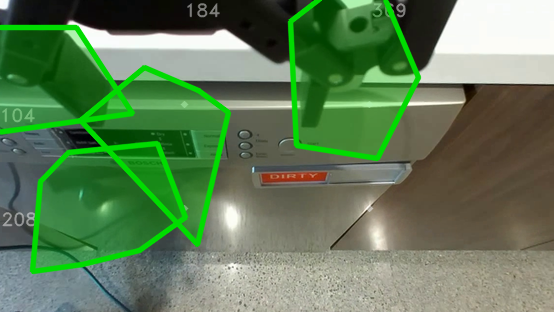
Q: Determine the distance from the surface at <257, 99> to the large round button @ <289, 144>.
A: 6.6 centimeters.
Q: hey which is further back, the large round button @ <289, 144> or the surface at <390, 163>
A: The surface at <390, 163>.
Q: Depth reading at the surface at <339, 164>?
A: 39.3 centimeters.
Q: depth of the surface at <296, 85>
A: 29.1 centimeters.
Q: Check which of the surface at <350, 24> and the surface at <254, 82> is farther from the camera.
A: The surface at <254, 82>.
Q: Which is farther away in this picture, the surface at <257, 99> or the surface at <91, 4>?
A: The surface at <257, 99>.
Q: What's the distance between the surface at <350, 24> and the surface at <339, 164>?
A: 28.7 centimeters.
